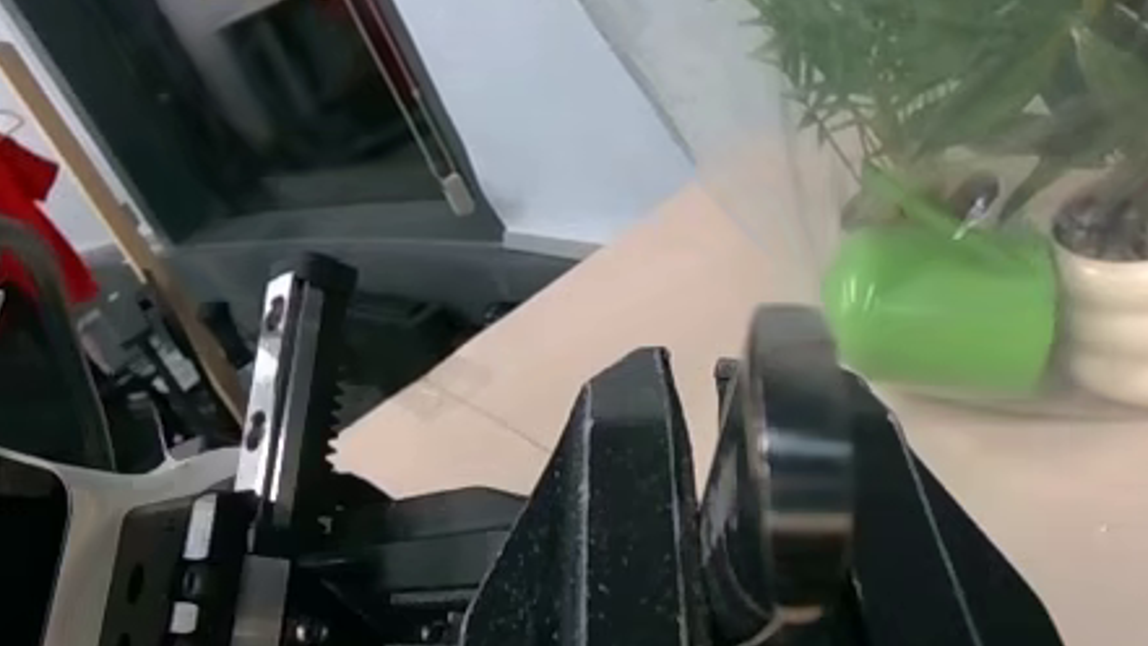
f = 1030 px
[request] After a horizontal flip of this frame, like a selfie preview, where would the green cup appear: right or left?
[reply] left
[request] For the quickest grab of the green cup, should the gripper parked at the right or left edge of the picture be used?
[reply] right
